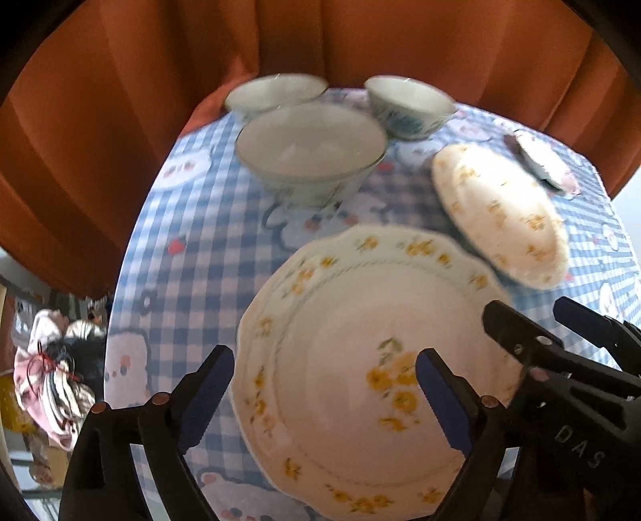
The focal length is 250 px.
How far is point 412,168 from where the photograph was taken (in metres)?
0.262

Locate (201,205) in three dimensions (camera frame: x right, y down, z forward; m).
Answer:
(-0.133, -0.082, 0.238)

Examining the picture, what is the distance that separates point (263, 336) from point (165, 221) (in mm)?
191

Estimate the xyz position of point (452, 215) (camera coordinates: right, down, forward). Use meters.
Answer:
(0.111, -0.056, 0.187)

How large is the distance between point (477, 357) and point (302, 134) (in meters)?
0.253

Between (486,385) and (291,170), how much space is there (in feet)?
0.814

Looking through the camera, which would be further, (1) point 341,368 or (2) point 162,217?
(2) point 162,217

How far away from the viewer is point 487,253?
0.560 feet

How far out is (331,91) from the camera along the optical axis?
1.192 ft

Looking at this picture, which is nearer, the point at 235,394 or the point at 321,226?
the point at 235,394

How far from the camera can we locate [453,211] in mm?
189

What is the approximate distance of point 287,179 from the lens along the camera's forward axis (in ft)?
0.499

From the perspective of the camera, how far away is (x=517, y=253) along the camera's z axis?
0.657 feet

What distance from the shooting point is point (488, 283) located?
0.155m

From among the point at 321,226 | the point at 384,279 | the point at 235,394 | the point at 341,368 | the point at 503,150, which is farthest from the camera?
the point at 503,150

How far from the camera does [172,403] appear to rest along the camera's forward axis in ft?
0.208

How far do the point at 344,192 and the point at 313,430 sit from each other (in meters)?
0.174
